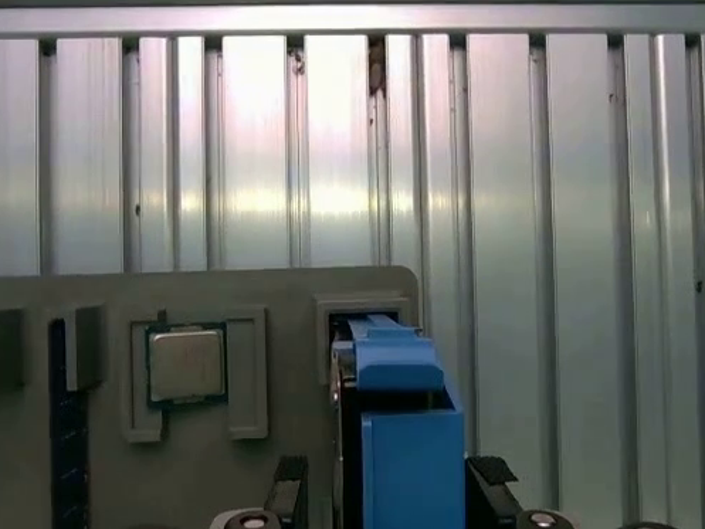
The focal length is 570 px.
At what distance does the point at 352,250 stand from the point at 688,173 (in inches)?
6.84

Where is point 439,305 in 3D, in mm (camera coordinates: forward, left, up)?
(274, -42, -20)

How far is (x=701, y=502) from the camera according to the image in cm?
27.7

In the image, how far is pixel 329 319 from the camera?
0.24 meters

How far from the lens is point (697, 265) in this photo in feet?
0.92

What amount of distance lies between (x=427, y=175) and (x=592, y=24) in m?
0.11

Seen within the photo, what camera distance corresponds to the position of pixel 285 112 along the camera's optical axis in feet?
0.90

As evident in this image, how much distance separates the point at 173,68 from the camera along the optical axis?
274 millimetres

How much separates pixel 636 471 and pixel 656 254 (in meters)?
0.11

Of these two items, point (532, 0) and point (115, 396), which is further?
point (532, 0)

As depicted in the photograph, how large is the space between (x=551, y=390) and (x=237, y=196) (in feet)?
0.59

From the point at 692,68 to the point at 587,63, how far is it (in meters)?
0.06

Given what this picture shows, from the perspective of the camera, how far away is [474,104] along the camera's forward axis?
27.8 centimetres

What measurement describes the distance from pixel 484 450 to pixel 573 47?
20.4 cm

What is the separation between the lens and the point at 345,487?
0.391ft

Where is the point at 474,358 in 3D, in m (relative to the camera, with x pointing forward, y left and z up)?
(0.275, -0.060, -0.046)

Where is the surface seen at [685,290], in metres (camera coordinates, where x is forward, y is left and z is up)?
(0.280, -0.167, -0.013)

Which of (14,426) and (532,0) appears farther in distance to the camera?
(532,0)

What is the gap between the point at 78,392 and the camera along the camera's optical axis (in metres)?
0.25

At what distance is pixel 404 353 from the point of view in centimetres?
11.8
